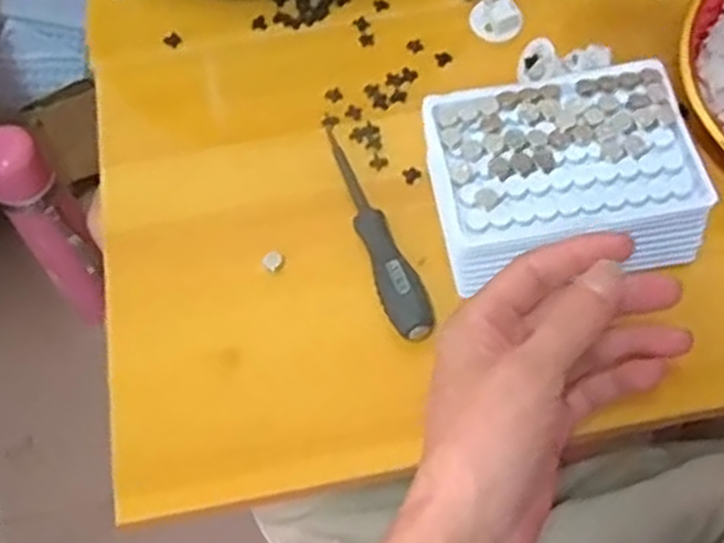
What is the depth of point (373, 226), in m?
0.469
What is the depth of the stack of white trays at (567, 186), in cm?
46.4
